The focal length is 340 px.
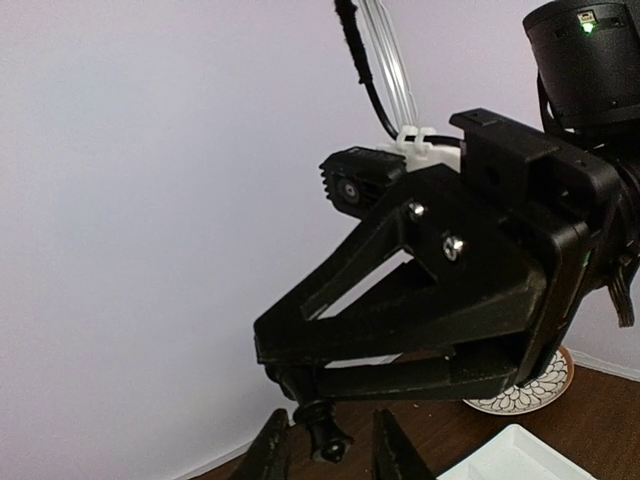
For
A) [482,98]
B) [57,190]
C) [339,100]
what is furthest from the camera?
[339,100]

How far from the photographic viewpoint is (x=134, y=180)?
42.4 centimetres

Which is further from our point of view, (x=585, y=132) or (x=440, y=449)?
(x=440, y=449)

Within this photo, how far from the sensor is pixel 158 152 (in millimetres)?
439

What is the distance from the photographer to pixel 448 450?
0.394m

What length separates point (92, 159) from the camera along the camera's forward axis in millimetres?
388

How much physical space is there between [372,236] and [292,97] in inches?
20.29

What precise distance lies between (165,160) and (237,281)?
21.7 centimetres

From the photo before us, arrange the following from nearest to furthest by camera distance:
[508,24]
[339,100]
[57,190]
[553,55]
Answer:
[553,55] → [57,190] → [508,24] → [339,100]

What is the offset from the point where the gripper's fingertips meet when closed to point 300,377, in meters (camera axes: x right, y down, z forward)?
(-0.010, -0.015, 0.003)

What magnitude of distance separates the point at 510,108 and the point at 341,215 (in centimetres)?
35.5

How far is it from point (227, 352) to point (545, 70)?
0.532 meters

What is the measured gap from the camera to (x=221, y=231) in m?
0.498

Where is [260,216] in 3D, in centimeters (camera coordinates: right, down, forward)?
(-10.9, -5.4, 52.9)

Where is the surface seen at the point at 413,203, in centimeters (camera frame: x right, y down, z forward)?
(2.7, -1.5, 10.5)

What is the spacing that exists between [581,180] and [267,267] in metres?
0.502

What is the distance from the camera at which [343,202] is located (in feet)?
0.601

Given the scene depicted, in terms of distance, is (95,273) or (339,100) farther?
(339,100)

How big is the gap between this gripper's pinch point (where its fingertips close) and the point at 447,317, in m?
0.049

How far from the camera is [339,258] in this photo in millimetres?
105

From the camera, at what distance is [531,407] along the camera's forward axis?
15.45 inches

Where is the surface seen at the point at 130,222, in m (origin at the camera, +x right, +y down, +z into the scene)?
(-0.284, -0.040, 0.426)

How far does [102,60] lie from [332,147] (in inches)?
16.55

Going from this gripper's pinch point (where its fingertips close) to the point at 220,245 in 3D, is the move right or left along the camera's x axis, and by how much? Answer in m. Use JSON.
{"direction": "left", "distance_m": 0.166}

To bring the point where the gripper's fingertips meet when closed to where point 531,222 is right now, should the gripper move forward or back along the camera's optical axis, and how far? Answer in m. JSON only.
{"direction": "back", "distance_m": 0.020}

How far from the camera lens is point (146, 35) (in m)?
0.400
